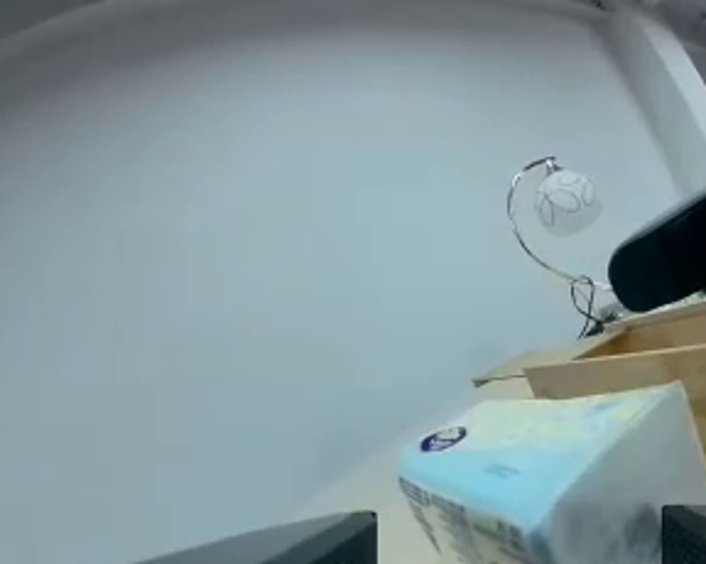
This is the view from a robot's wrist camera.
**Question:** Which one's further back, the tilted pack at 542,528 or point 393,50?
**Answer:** point 393,50

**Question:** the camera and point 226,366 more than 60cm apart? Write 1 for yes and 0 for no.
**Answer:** 1

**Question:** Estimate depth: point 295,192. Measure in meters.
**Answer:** 1.328m

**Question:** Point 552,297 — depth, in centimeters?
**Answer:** 136.6cm

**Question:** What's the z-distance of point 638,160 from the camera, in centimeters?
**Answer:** 173.4cm

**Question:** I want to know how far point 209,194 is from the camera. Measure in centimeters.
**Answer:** 128.5cm

